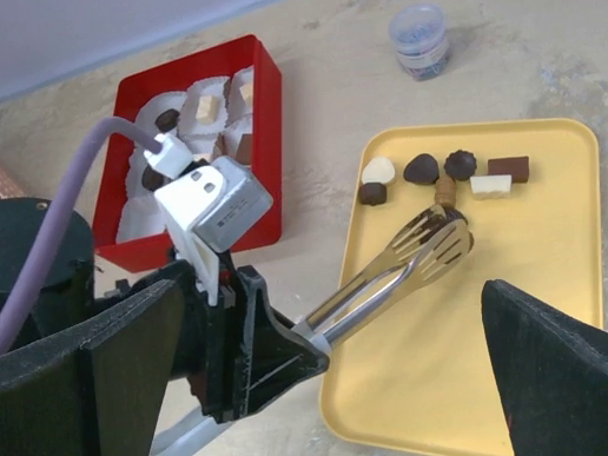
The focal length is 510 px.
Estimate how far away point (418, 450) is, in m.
0.403
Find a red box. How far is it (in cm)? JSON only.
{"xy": [137, 256], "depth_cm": 54.5}
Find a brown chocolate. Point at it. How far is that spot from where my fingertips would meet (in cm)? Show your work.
Where the fingertips would meet: at (330, 290), depth ≈ 15.0 cm
Brown chocolate: at (508, 165), depth ≈ 46.1 cm
Forward = object depth - fingertip depth = 46.1 - 15.0 = 31.1 cm
Right of the fingertips ≈ 15.7 cm
Down from the fingertips ≈ -8.1 cm
Distance = √(forward² + right² + down²) = √(31.1² + 15.7² + (-8.1)²) = 35.8 cm
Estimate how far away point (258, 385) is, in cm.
33.1
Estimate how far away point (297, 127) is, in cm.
59.3
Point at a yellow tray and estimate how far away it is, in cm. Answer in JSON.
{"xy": [408, 395], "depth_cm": 42.6}
